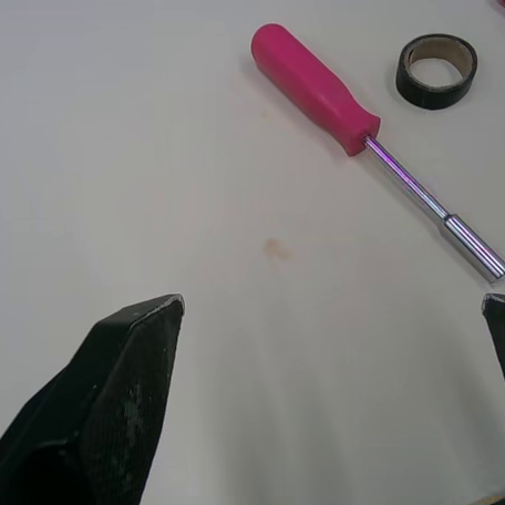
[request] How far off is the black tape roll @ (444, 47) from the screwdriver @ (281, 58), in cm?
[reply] 8.8 cm.
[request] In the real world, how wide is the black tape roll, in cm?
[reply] 3.8 cm.
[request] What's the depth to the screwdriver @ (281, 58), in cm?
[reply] 21.7 cm.
